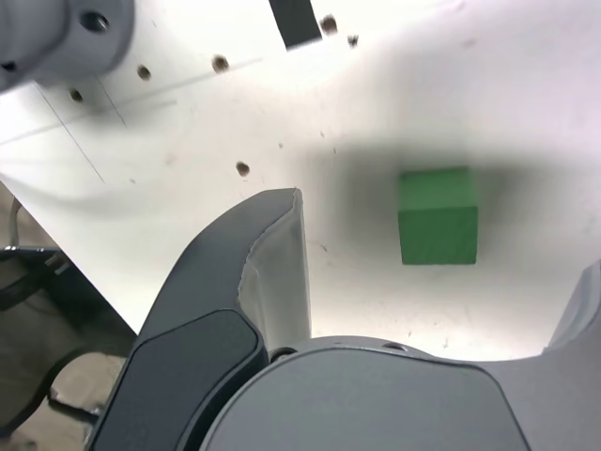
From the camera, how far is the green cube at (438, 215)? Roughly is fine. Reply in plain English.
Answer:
The camera is separated from the green cube at (438, 215) by 180 millimeters.
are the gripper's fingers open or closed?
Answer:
the gripper's fingers are open.
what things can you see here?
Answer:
green block, gray gripper, white table, black strip, cables
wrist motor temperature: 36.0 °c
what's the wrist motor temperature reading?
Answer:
36.0 °c
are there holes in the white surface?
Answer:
yes, a few small ones
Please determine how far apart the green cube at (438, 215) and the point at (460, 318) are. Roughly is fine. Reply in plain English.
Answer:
The Euclidean distance from the green cube at (438, 215) to the point at (460, 318) measures 144 millimeters.
